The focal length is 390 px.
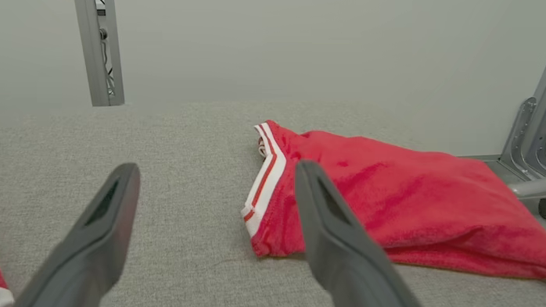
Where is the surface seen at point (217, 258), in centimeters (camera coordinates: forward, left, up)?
(24.9, 3.6, -6.8)

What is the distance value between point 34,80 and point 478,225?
766 millimetres

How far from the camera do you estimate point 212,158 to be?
1.168ft

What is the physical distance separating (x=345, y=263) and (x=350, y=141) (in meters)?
0.29

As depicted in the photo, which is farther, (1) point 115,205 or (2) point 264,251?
(2) point 264,251

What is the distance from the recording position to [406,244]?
0.28 m

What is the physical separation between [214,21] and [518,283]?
2.147 feet

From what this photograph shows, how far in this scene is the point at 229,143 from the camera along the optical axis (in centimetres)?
38.7

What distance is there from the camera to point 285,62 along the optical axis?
83.6 centimetres

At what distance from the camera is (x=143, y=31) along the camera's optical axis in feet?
2.40

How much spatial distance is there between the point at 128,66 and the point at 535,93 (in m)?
0.98

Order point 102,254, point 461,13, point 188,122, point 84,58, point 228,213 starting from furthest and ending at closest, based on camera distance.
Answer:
point 461,13 > point 84,58 > point 188,122 > point 228,213 > point 102,254

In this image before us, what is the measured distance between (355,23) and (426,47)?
0.18 m

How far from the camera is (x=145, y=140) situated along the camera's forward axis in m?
0.38

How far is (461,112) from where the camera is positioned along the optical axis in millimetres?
1013

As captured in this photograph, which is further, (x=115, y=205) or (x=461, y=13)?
(x=461, y=13)

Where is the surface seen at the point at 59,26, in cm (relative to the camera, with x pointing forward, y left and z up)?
(67.7, 40.5, 24.3)

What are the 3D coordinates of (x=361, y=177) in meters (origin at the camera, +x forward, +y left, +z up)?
(0.312, -0.066, -0.018)

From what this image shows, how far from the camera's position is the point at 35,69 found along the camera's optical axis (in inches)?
27.38

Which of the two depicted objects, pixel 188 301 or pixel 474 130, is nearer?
pixel 188 301

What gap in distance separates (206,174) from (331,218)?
254 millimetres

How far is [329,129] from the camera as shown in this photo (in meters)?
0.44

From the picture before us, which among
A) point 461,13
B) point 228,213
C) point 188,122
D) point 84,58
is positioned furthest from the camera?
point 461,13
